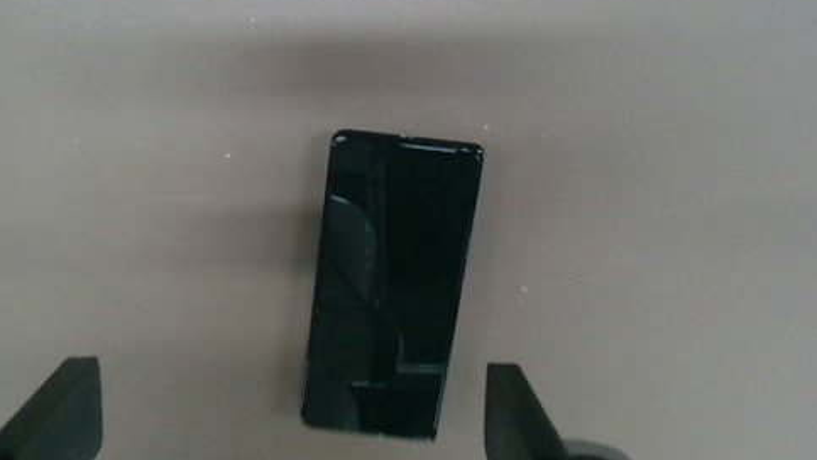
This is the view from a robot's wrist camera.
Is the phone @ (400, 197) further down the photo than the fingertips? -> no
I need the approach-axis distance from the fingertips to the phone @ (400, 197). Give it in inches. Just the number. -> 5.8
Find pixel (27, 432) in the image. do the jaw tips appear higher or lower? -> higher
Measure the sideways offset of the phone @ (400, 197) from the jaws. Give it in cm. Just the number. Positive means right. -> +3.9
